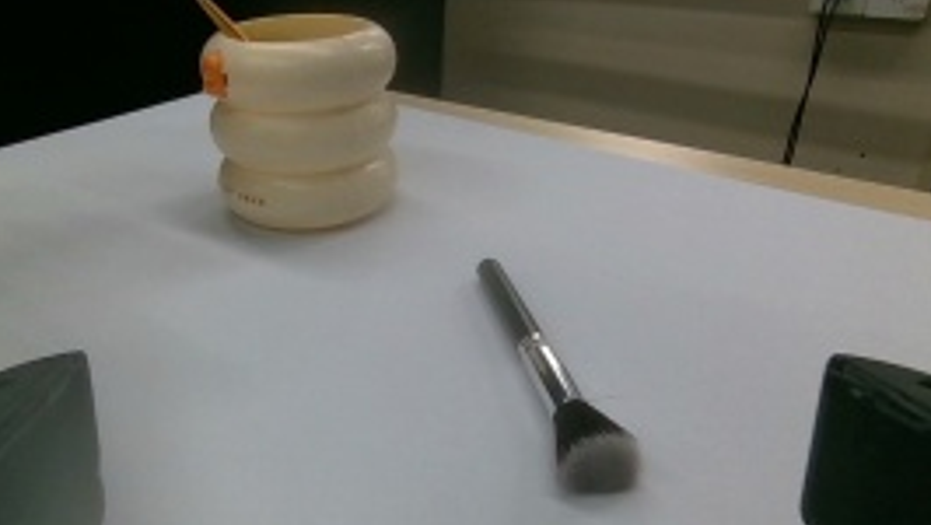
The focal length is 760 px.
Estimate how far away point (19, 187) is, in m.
0.505
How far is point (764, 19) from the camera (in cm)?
134.3
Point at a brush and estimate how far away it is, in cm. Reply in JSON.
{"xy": [544, 372], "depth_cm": 27.6}
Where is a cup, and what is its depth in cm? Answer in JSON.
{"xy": [302, 120], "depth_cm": 38.1}
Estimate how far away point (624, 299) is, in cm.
33.7
